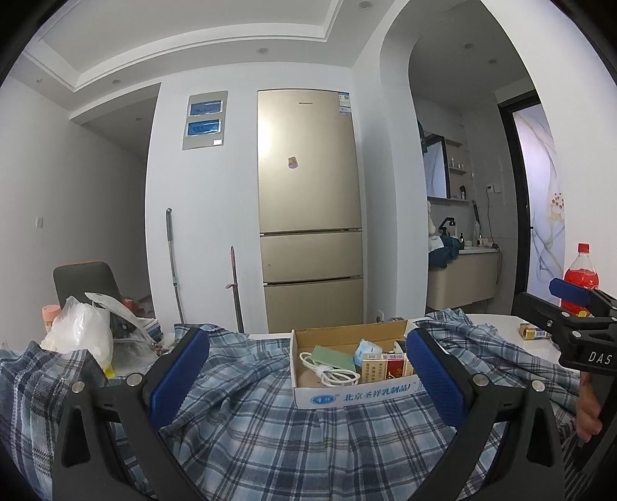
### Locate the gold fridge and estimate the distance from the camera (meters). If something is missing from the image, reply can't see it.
(308,207), 1.17 m

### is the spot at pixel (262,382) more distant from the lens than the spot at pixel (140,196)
No.

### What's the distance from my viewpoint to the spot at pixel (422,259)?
Around 1.39 m.

